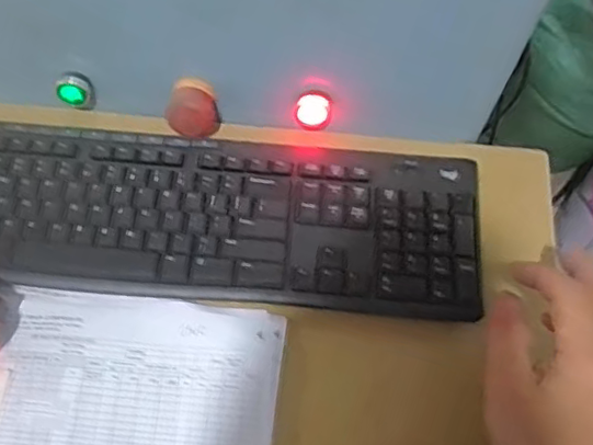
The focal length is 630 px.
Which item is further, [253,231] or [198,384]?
[253,231]

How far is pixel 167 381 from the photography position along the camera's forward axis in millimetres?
431

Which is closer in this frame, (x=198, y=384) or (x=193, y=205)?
(x=198, y=384)

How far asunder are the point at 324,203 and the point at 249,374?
0.485 ft

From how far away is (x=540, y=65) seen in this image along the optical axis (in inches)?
67.50

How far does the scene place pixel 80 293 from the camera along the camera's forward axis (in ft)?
1.498

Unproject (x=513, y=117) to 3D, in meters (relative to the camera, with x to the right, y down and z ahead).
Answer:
(0.564, -0.254, 1.854)

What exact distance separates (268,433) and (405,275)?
0.510ft

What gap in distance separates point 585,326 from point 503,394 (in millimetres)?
62

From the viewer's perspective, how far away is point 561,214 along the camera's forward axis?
1.968 m

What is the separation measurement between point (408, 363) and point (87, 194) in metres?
0.276

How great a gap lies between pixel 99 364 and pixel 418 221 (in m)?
0.262

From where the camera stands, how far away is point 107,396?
1.373 ft

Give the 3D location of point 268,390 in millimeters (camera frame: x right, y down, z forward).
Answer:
(-22, 122, 436)

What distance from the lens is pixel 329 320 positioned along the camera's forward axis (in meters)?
0.469

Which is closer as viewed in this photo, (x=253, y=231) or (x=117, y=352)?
(x=117, y=352)

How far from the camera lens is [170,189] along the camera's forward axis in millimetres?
500

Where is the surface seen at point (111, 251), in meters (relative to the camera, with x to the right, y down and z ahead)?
(-0.143, 0.024, 0.468)

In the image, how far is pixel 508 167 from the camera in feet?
1.877

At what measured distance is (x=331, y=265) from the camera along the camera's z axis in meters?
0.480

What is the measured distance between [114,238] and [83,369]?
105 mm
